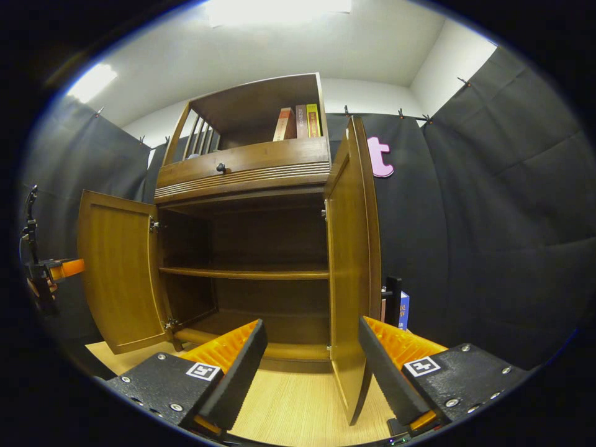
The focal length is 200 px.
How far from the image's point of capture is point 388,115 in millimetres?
1050

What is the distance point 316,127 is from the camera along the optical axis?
650mm

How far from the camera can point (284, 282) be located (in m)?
0.77

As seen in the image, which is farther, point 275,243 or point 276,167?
point 275,243

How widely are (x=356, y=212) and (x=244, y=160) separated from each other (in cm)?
43.1

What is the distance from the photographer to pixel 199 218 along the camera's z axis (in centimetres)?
77.4

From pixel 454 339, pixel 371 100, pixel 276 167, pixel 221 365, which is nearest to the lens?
pixel 221 365

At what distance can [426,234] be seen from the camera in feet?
2.89

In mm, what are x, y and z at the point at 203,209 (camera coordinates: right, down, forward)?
(-337, -57, 651)

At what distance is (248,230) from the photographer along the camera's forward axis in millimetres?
806

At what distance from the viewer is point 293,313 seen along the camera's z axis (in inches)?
29.35

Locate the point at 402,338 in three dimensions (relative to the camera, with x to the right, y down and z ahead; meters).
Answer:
(0.062, 0.078, 0.088)

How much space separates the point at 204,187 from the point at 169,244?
0.28m

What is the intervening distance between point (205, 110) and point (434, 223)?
1349 mm

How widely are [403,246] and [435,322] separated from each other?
55.3 centimetres

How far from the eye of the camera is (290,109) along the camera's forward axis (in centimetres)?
71.3

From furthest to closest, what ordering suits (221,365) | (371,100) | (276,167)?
(371,100) > (276,167) > (221,365)

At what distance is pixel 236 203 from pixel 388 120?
113.0 cm

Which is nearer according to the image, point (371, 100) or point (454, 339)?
point (454, 339)

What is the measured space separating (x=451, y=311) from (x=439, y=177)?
0.88 meters

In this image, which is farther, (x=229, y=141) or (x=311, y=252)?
(x=229, y=141)

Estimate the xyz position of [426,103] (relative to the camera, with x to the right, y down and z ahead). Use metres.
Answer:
(1.307, -1.433, 1.372)

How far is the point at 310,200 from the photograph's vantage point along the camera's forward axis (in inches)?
23.40
